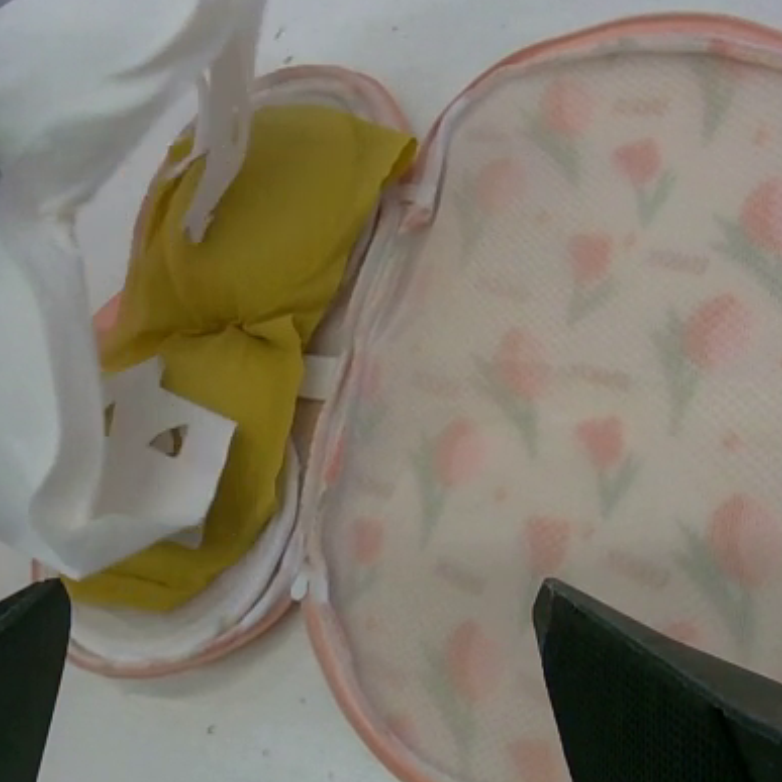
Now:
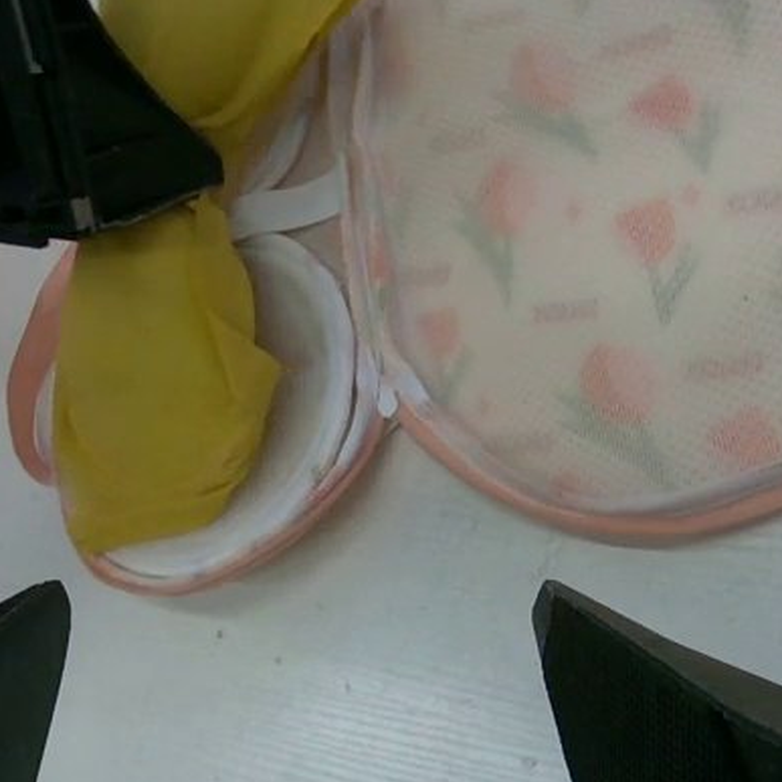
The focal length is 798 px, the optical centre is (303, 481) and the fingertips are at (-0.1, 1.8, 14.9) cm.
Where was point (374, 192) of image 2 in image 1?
[355, 398]
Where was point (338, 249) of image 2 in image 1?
[310, 437]
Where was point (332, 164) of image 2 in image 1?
[337, 353]
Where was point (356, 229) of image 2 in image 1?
[330, 425]
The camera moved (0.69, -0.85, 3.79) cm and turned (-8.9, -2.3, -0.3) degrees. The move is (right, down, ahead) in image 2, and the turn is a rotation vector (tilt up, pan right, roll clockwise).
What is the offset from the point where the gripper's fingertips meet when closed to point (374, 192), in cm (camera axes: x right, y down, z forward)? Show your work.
Same point in image 1: (355, 398)
Lens distortion: too large to triangulate
Depth by eye ≈ 30.6 cm
Right of the camera = (x - centre x) × depth / focal length = (374 - 303) × 30.6 / 798 = 2.7 cm
Down from the camera = (y - centre y) × depth / focal length = (192 - 481) × 30.6 / 798 = -11.1 cm
From the fingertips = (right, down, depth) - fingertips = (2.7, -11.1, 30.6) - (-0.1, 1.8, 14.9) = (2.8, -12.9, 15.7) cm
Between the fingers? no
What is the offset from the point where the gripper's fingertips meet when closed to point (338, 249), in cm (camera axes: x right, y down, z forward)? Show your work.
Same point in image 1: (310, 437)
Lens distortion: too large to triangulate
Depth by eye ≈ 31.4 cm
Right of the camera = (x - centre x) × depth / focal length = (338 - 303) × 31.4 / 798 = 1.4 cm
Down from the camera = (y - centre y) × depth / focal length = (249 - 481) × 31.4 / 798 = -9.1 cm
From the fingertips = (right, down, depth) - fingertips = (1.4, -9.1, 31.4) - (-0.1, 1.8, 14.9) = (1.5, -10.9, 16.5) cm
Between the fingers? no
